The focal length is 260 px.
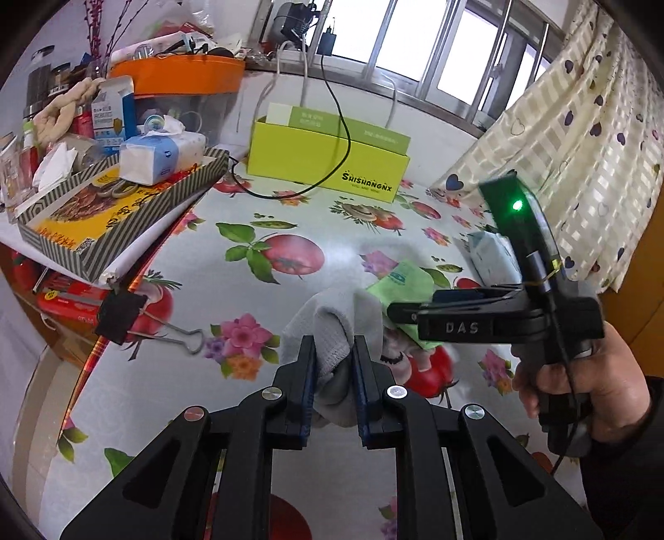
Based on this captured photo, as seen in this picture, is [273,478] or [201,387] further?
[201,387]

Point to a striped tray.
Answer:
(124, 216)

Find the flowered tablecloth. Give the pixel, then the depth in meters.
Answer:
(265, 299), 0.213 meters

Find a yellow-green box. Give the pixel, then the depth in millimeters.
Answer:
(327,162), 398 millimeters

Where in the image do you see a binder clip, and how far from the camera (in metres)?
[124,315], 0.156 metres

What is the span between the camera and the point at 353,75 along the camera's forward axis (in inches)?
17.94

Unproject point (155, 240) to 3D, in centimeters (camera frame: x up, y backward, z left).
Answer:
(4.7, -25.6, 21.4)

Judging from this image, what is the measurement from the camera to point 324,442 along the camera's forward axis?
0.138m

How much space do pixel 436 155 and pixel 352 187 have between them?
0.306 metres

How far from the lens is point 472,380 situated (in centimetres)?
19.9

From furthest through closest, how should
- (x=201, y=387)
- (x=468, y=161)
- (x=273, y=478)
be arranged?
(x=468, y=161) > (x=201, y=387) > (x=273, y=478)

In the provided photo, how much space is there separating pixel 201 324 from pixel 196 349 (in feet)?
0.075

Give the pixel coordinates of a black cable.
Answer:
[349, 141]

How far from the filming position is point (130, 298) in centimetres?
16.9

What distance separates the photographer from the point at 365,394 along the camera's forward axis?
0.079m

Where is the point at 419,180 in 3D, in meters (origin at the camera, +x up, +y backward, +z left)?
(0.260, -0.608, -0.236)

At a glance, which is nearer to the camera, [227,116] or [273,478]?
[273,478]

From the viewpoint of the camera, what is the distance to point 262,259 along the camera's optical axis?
0.249 meters

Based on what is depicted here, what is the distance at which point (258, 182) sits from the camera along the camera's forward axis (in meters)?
0.385

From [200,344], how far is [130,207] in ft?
0.780

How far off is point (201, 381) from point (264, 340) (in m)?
0.058

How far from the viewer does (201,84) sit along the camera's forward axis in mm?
306

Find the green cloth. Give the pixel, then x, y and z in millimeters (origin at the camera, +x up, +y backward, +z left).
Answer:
[404, 283], at (-4, -271, -82)
